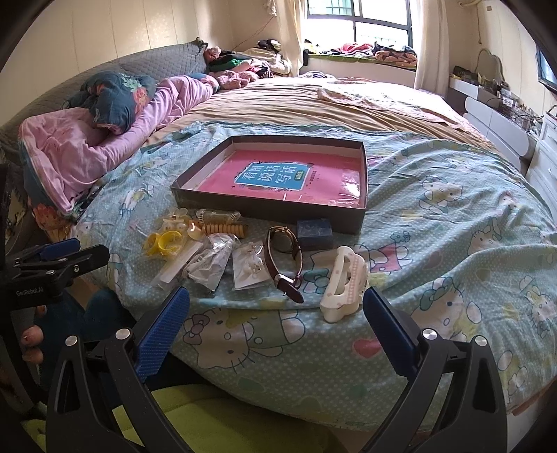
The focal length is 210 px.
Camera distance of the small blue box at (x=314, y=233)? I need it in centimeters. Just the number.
24.6
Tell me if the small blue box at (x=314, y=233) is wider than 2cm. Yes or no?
yes
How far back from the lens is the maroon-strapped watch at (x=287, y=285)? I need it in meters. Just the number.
0.194
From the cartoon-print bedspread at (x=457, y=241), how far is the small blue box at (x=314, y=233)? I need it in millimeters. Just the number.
206
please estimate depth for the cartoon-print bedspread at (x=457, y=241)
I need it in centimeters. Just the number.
21.4
